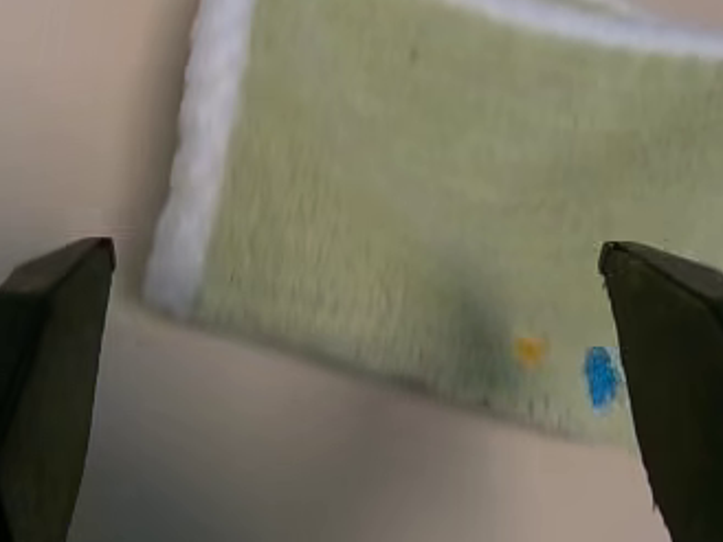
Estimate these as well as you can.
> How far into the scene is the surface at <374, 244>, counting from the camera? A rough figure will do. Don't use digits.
eighteen centimetres
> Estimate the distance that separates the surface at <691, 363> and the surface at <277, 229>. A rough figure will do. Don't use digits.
nine centimetres
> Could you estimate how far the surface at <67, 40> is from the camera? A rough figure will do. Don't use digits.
seventeen centimetres
